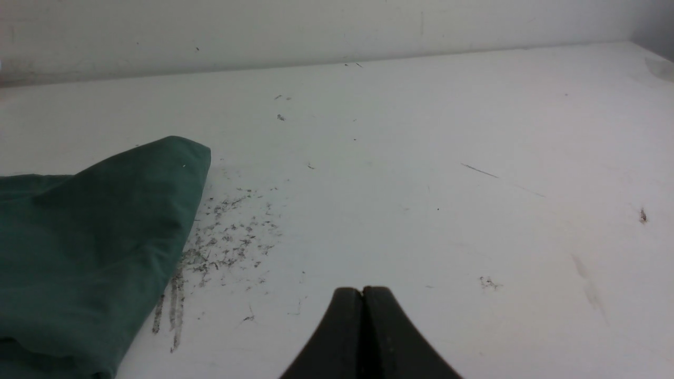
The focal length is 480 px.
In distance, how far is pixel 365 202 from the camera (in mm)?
417

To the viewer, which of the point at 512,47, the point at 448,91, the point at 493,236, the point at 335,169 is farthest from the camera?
the point at 512,47

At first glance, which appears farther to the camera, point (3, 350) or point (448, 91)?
point (448, 91)

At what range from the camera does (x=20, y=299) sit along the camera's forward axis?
0.319m

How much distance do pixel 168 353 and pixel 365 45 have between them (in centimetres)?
57.1

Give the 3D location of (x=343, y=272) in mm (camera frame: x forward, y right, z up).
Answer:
(344, -3, -54)

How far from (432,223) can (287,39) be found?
18.02 inches

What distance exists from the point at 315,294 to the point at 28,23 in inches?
25.72

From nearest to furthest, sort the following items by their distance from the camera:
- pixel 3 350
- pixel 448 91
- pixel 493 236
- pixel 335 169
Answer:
pixel 3 350
pixel 493 236
pixel 335 169
pixel 448 91

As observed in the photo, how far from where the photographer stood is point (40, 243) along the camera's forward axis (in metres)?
0.366

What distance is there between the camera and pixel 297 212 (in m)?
0.410

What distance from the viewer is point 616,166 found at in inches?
17.44

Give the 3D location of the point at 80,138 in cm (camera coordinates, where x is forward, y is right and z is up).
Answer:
(55.4, -30.7, 6.9)

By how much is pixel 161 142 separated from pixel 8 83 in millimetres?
516

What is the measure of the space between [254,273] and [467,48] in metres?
0.556

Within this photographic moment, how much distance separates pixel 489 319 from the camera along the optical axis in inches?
11.87

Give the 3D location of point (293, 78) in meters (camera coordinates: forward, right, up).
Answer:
(0.693, -0.078, 0.175)

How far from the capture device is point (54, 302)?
1.058 ft

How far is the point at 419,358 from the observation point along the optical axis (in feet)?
0.269

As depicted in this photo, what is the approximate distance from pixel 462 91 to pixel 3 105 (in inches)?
24.58

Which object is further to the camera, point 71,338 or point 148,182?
point 148,182

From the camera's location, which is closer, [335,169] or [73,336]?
[73,336]

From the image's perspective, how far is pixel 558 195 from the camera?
411mm
